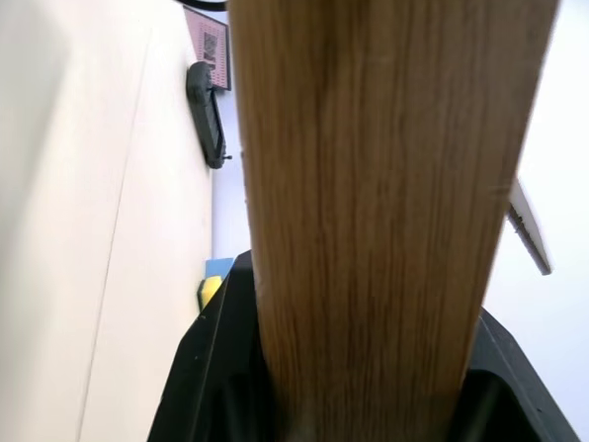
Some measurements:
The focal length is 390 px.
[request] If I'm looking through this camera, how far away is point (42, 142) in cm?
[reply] That's 21.3 centimeters.
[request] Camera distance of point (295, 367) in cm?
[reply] 5.8 centimeters or so.
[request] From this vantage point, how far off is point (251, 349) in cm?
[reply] I'd estimate 6.0 centimeters.
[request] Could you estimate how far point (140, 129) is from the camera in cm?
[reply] Roughly 37.8 centimeters.
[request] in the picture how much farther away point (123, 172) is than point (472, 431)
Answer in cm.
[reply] 25.9 centimeters, approximately.
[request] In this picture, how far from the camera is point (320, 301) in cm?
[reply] Estimated at 5.4 centimeters.
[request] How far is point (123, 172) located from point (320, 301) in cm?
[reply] Somewhere around 30.8 centimeters.
